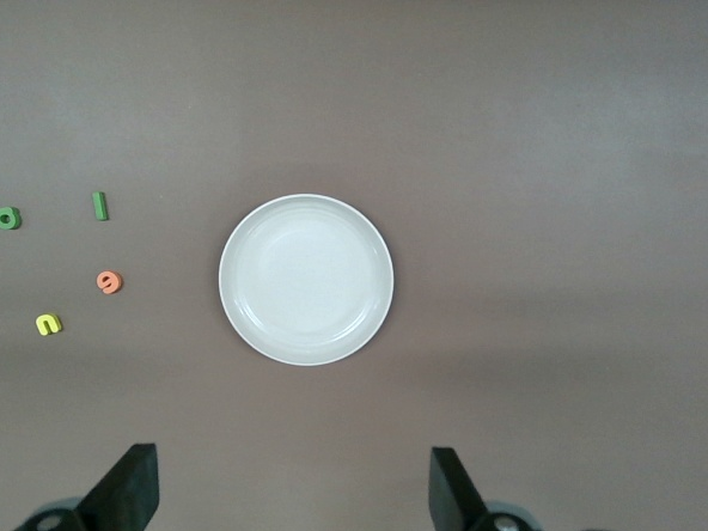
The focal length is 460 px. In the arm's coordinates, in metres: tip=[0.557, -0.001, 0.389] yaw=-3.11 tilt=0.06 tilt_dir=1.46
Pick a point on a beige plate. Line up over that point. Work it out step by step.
Beige plate: at (240, 311)
Spot straight below the gripper: (318, 282)
Gap right in the picture ~ -0.091 m
Gap up in the picture ~ -0.033 m
Picture right, in the arm's axes = (cos(yaw), sin(yaw)) = (cos(-3.11), sin(-3.11)) = (-1.000, -0.032)
Picture up, in the arm's axes = (-sin(yaw), cos(yaw)) = (0.032, -1.000)
Move = gap right * picture right + gap up * picture up = -0.091 * (-1.000, -0.032) + (-0.033) * (0.032, -1.000) = (0.090, 0.036) m
New position = tip + move = (0.557, -0.001) + (0.090, 0.036) = (0.647, 0.035) m
Length of the move = sqrt(0.090**2 + 0.036**2) = 0.097 m
Lined up before the move (within 0.02 m)? 0.097 >= 0.02, so no
